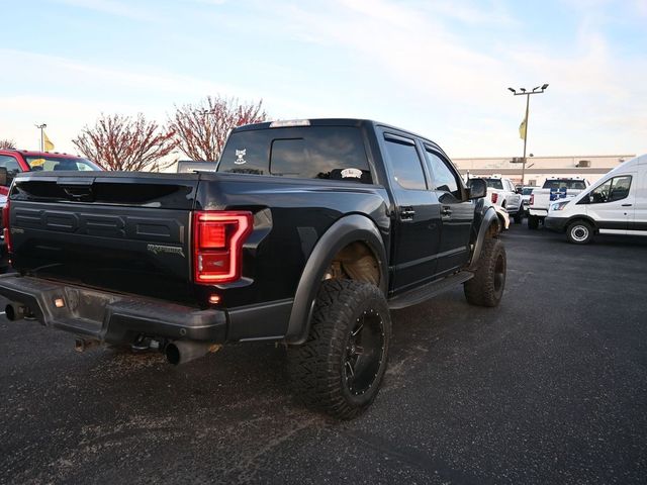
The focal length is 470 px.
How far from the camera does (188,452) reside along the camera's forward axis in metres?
2.46

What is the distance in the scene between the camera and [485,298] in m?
5.41

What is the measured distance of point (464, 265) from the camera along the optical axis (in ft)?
16.9

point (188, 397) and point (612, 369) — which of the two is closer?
point (188, 397)

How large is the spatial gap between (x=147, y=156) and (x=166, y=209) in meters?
23.8

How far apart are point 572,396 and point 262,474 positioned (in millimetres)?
2218

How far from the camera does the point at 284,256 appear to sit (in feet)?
7.97

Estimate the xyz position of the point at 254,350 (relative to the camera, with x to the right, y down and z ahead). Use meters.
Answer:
(-0.59, 0.91, 3.97)

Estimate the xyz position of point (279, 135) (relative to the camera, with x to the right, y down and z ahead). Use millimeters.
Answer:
(-362, -877, 3867)

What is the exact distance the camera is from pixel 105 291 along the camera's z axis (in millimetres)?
2607

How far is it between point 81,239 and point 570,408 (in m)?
3.16

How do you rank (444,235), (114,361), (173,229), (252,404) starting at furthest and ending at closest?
(444,235) > (114,361) > (252,404) > (173,229)

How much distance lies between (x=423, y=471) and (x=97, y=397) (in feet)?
6.89

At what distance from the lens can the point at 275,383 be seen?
3320 mm

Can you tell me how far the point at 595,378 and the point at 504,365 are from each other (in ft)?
2.11

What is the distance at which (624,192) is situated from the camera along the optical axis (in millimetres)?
11820

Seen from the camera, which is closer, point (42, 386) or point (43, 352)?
point (42, 386)

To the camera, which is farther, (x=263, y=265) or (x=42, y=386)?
(x=42, y=386)

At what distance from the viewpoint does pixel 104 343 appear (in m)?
2.52

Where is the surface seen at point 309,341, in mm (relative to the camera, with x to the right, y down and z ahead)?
(-77, 554, 2643)

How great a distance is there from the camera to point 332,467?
2.37 m

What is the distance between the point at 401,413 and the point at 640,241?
1375cm

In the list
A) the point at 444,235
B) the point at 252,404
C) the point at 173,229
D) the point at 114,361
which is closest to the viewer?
the point at 173,229
